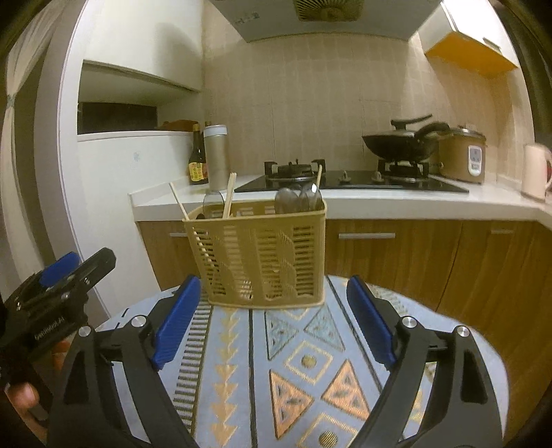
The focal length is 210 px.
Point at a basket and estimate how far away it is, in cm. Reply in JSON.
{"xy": [255, 258], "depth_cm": 27.0}
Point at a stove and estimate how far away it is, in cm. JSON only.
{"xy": [395, 176], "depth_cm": 64.5}
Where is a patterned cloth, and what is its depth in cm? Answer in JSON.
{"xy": [273, 378], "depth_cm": 19.0}
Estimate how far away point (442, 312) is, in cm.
51.4
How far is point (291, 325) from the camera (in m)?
0.27
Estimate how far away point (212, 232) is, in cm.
26.3
